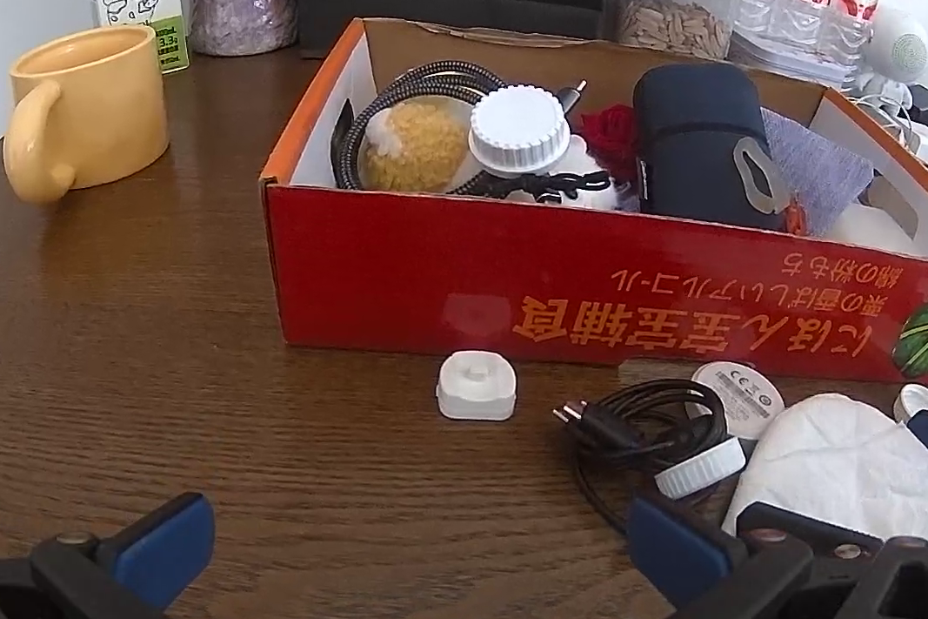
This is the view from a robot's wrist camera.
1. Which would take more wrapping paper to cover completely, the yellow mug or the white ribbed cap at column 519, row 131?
the yellow mug
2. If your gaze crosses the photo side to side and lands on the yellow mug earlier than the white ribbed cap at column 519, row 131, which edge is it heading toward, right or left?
right
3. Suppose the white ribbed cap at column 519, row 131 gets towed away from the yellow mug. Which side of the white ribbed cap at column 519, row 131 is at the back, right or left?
left
